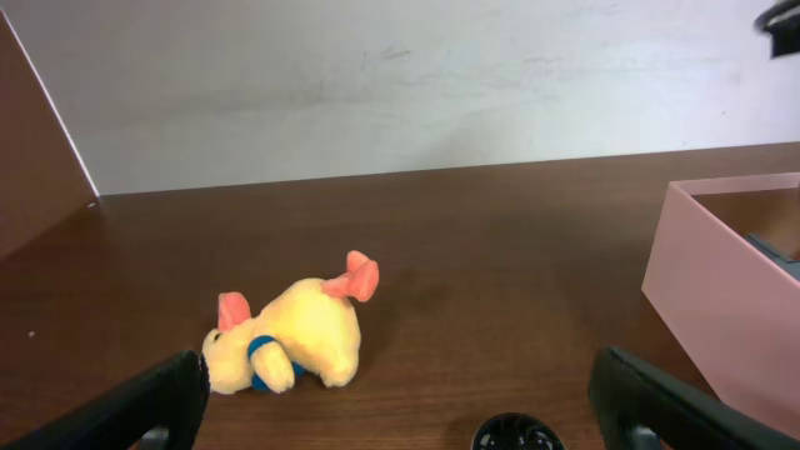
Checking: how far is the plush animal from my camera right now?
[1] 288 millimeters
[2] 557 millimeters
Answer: 1
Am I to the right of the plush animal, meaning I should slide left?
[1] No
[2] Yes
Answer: 2
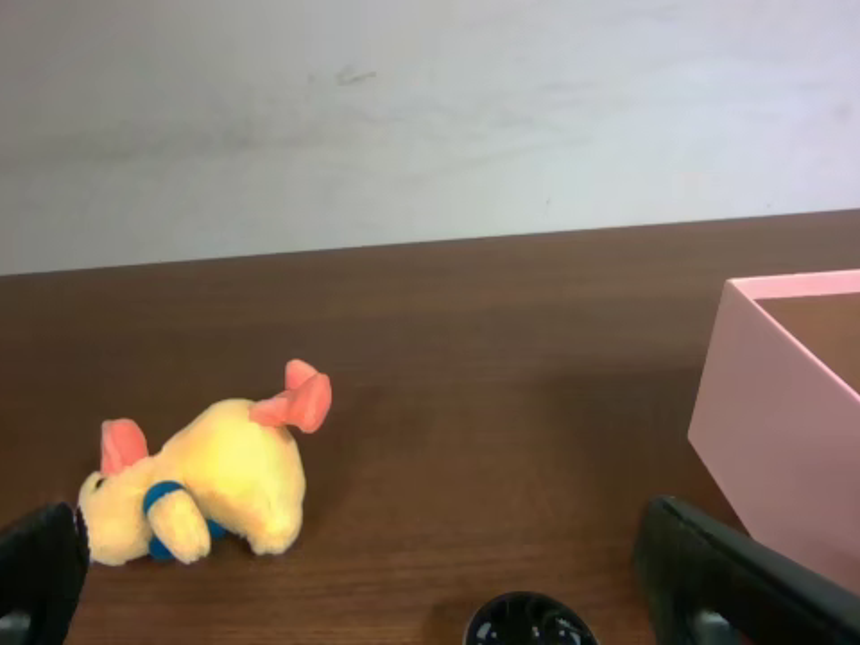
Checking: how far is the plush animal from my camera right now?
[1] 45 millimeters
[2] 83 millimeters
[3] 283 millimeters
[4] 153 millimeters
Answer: 3
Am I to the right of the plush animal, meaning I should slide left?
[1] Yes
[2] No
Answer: 1
